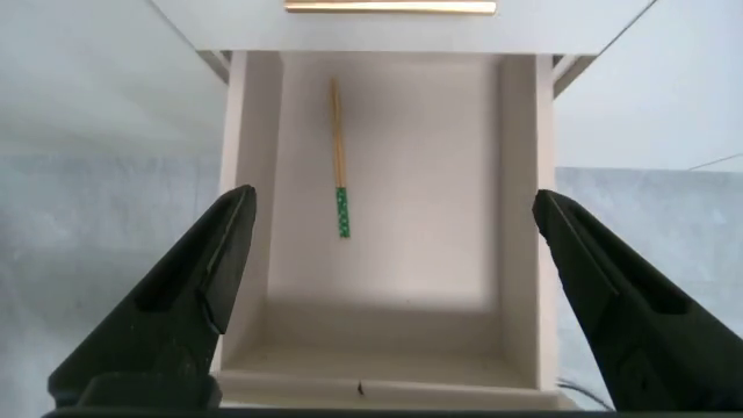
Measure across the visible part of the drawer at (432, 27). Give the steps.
Actual span: about 37.6 cm
Edges: (175, 27), (625, 27)
Span in pixels = 625 - 175 = 450 px
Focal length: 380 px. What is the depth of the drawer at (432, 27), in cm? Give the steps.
Distance = focal length * actual span / span in pixels = 380 * 37.6 / 450 = 31.8 cm
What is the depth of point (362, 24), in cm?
31.8
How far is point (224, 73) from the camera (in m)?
0.424
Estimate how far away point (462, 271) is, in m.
0.518
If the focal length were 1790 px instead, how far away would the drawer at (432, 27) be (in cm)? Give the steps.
Distance = focal length * actual span / span in pixels = 1790 * 37.6 / 450 = 149.6 cm
